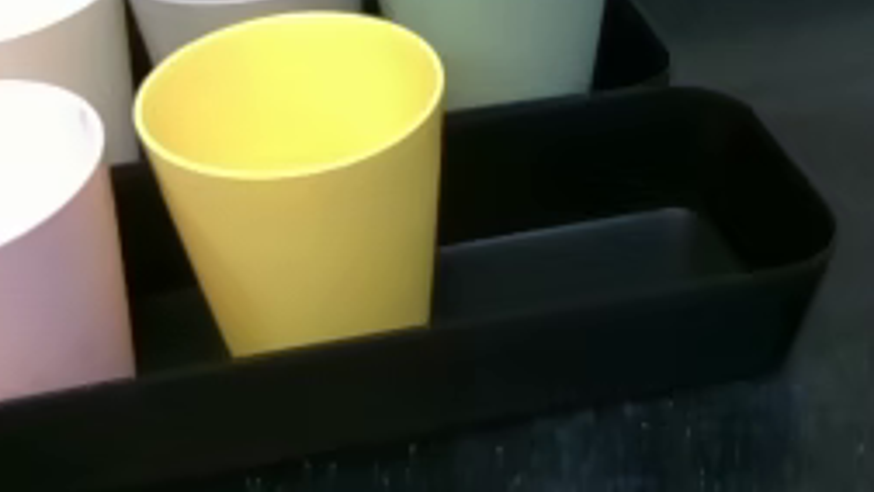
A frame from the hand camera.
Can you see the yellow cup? yes
